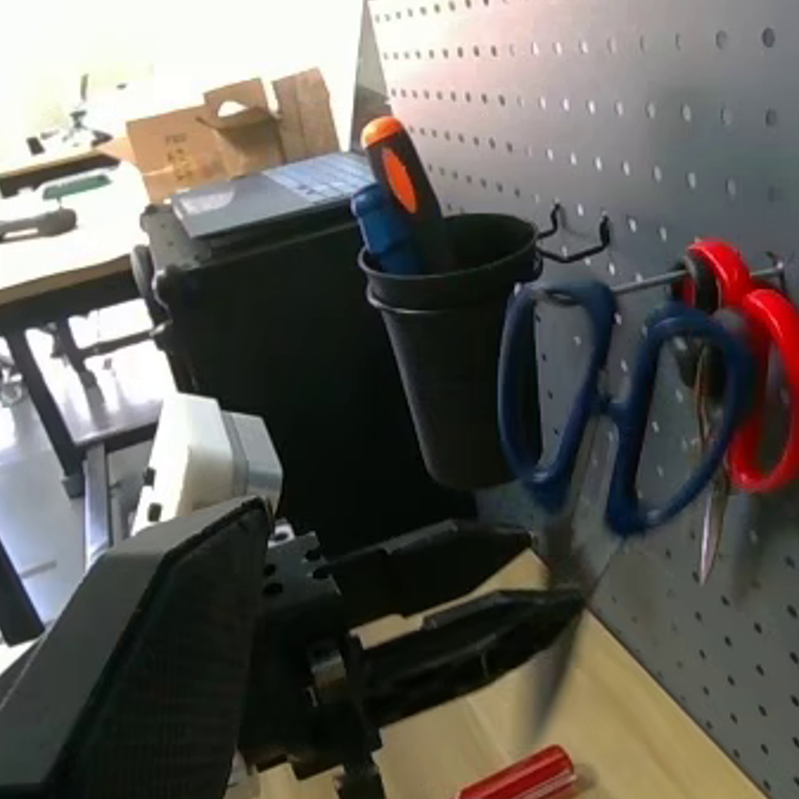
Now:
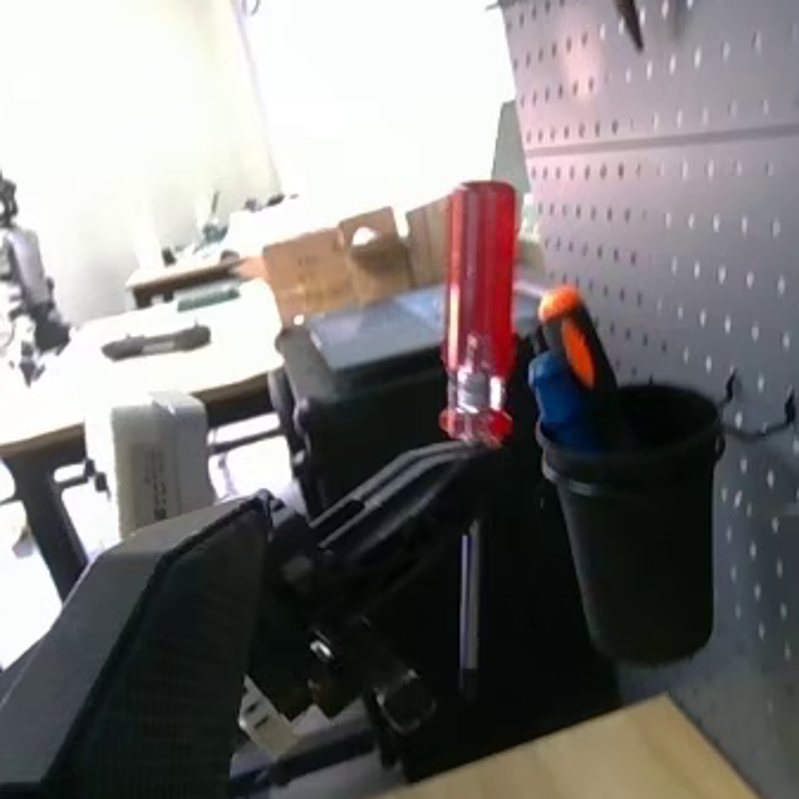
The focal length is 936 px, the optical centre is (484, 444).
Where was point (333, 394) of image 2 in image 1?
[192, 262]
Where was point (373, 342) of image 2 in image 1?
[236, 211]
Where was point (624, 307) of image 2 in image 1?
[465, 151]
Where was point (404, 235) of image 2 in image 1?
[273, 108]
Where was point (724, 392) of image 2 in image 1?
[549, 223]
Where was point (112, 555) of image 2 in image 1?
on the gripper
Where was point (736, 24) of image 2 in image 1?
out of view
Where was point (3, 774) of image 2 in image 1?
on the gripper
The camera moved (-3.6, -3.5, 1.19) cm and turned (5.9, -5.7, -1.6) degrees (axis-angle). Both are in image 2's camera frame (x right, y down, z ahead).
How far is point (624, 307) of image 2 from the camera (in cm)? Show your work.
In image 1: (465, 151)
Lens distortion: small
Without the rotation = (465, 151) rotated by (-5.9, 5.7, 1.6) degrees = (564, 254)
Shift in x = 564 - 624 = -60 px
Pixels from centre = 564 - 484 = 80 px
Depth = (focal length × move right - pixels from centre × move ahead) / shift = (936 × (-3.6) - 80 × 1.19) / (-60) = (-3369.6 - 95.2) / (-60) = -3464.8 / (-60) = 57.7 cm
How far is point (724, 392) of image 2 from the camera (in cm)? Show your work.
In image 1: (549, 223)
Lens distortion: small
Without the rotation = (549, 223) rotated by (-5.9, 5.7, 1.6) degrees = (646, 324)
Shift in x = 646 - 724 = -78 px
Pixels from centre = 646 - 484 = 162 px
Depth = (focal length × move right - pixels from centre × move ahead) / shift = (936 × (-3.6) - 162 × 1.19) / (-78) = (-3369.6 - 192.78) / (-78) = -3562.38 / (-78) = 45.7 cm
